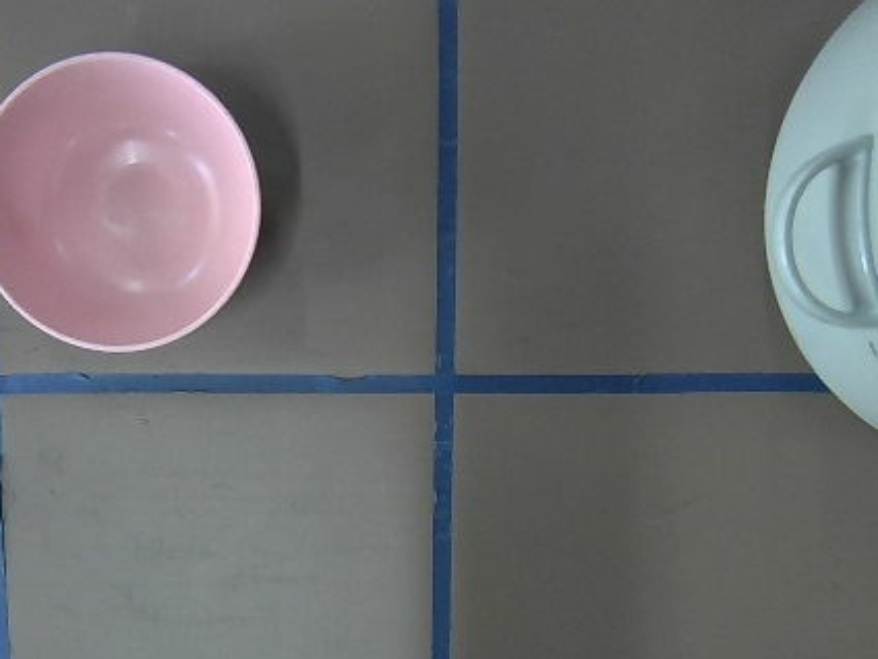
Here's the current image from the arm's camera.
Query: I'd like to know the width of the pink bowl. Roughly is fine. Answer in a sentence.
Result: From the image, the width of the pink bowl is estimated at 13 centimetres.
